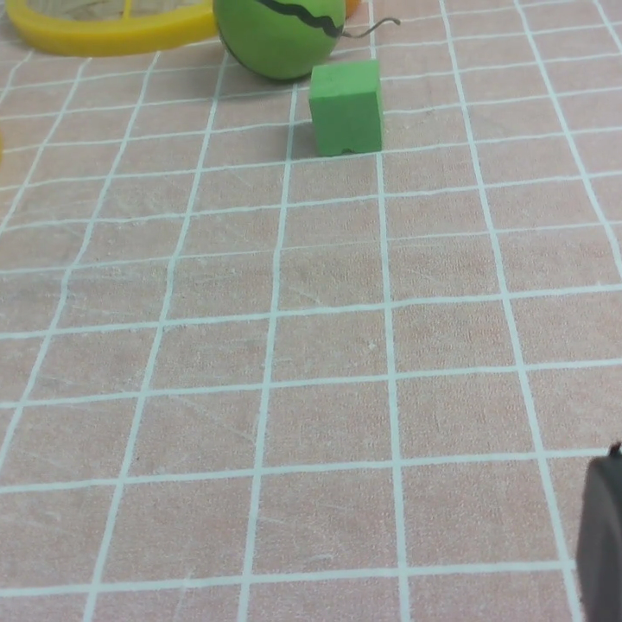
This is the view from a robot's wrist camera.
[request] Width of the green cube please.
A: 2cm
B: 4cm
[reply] B: 4cm
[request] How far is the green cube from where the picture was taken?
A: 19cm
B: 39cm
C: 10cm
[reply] B: 39cm
